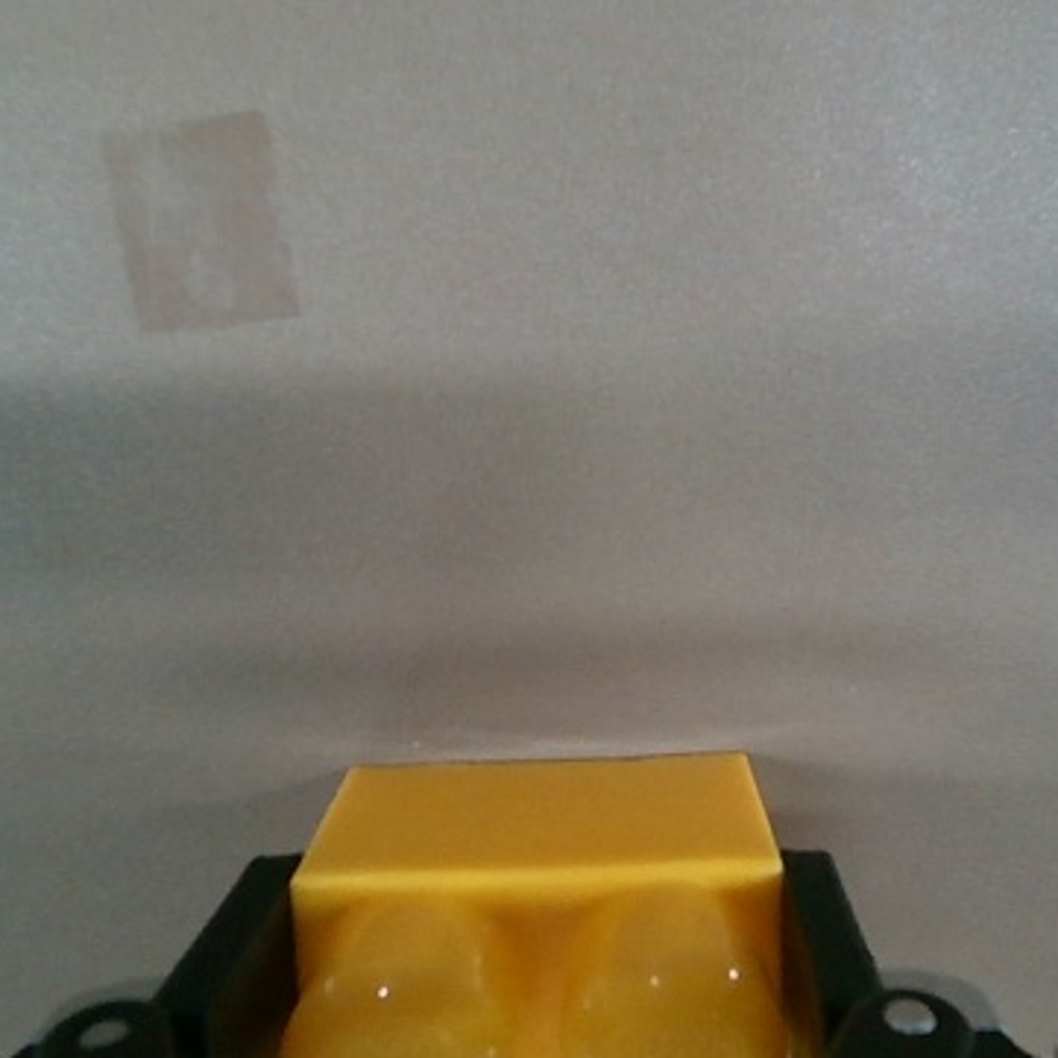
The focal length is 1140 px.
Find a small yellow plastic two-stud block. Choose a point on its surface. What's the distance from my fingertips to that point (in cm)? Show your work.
Where the fingertips would meet: pixel (544, 902), depth ≈ 16.4 cm
Small yellow plastic two-stud block: pixel (511, 927), depth ≈ 14.0 cm
Ahead = object depth − fingertip depth = 14.0 − 16.4 = -2.4 cm
Right of the fingertips ≈ -0.3 cm
Down from the fingertips ≈ -0.6 cm
Straight-line distance = √(ahead² + right² + down²) = √((-2.4)² + (-0.3)² + (-0.6)²) = 2.5 cm
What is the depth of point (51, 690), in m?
0.17
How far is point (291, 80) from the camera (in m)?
0.16
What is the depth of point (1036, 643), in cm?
17.7
